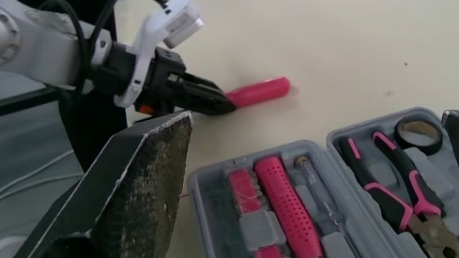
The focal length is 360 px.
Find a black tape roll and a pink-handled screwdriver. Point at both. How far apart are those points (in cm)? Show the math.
Black tape roll: pixel (417, 124), depth: about 35.8 cm
Pink-handled screwdriver: pixel (302, 237), depth: about 26.4 cm
Difference across the image: about 14.2 cm
Depth difference = 35.8 - 26.4 = 9.4 cm
Total distance = sqrt(difference across the image^2 + depth difference^2) = sqrt(14.2^2 + 9.4^2) = 17.0 cm
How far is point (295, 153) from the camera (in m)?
0.332
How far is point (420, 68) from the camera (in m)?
0.472
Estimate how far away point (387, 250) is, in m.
0.255
